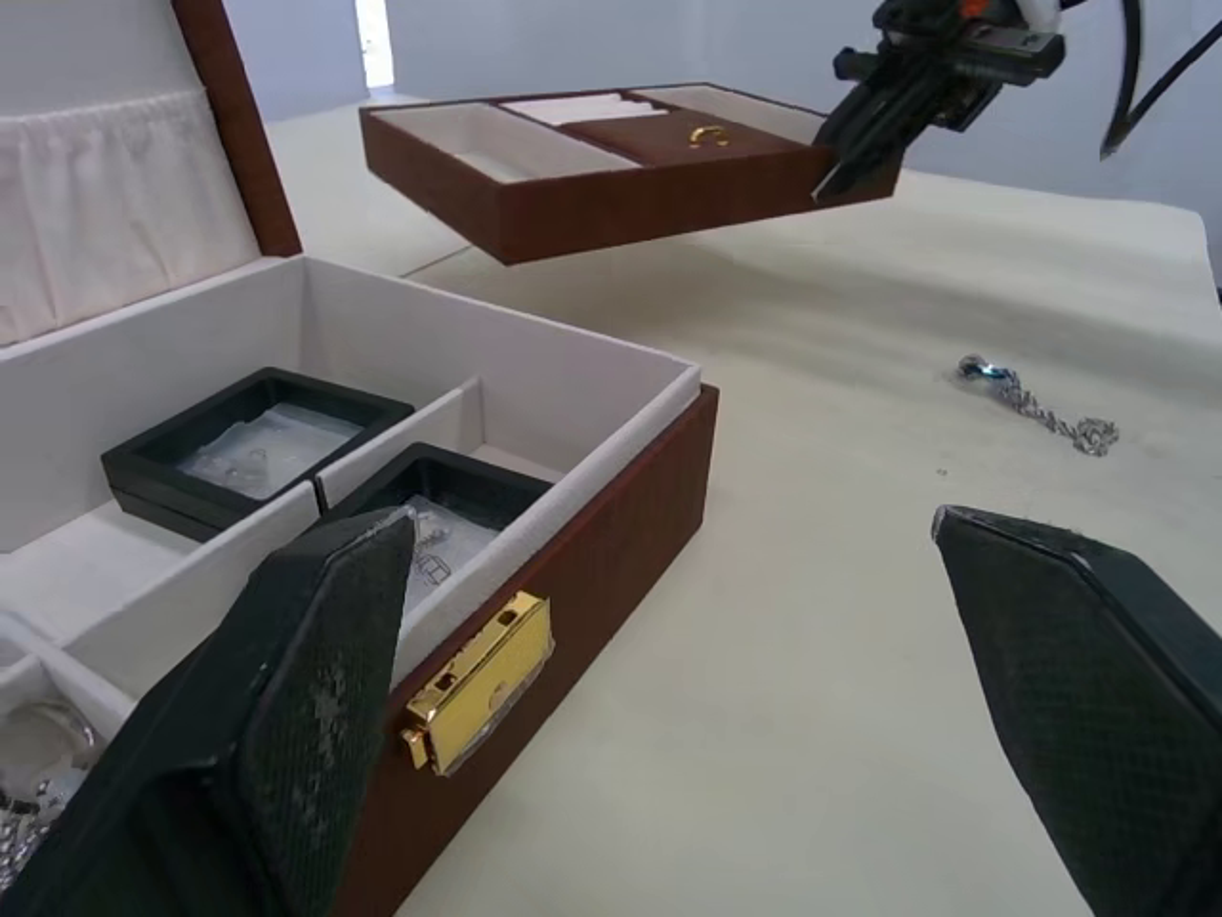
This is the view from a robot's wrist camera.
Looking at this photo, what's the depth of the square black display case @ (x=149, y=488)?
A) 1.623 m
B) 0.220 m
C) 0.833 m
D) 0.428 m
Answer:
B
So how far away from us is the gold clasp @ (x=455, y=707) in this picture?
A) 0.066 m
B) 0.128 m
Answer:
B
Tell me the distance between the gold clasp @ (x=455, y=707) and the square black display case @ (x=149, y=488).
A) 0.278 m
B) 0.146 m
C) 0.077 m
Answer:
B
